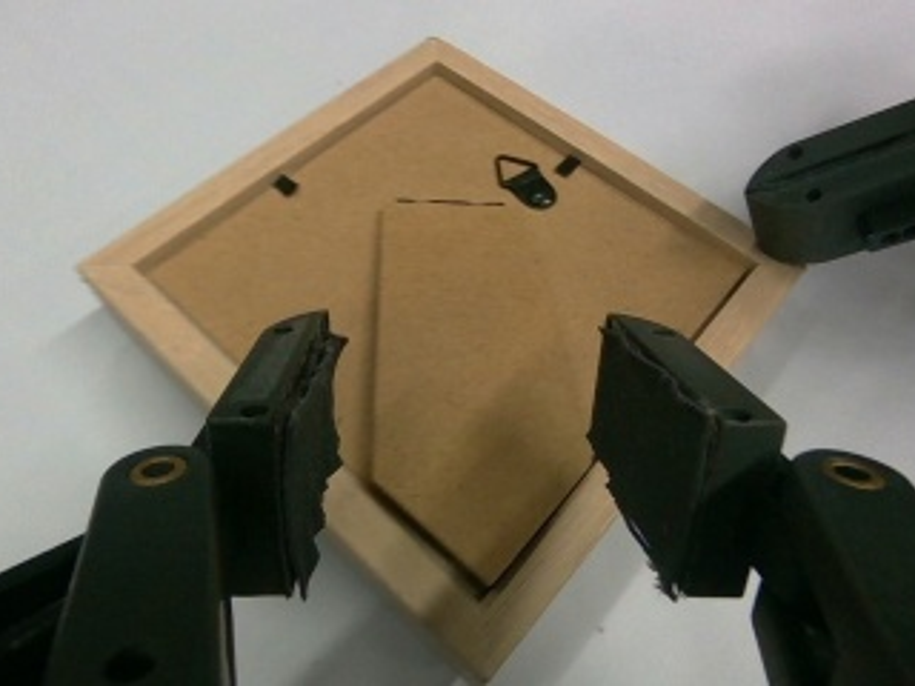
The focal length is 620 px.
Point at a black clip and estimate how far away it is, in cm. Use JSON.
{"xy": [524, 184], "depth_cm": 15.9}
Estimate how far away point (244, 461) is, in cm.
7.1
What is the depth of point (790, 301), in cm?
17.7
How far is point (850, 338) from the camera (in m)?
0.17
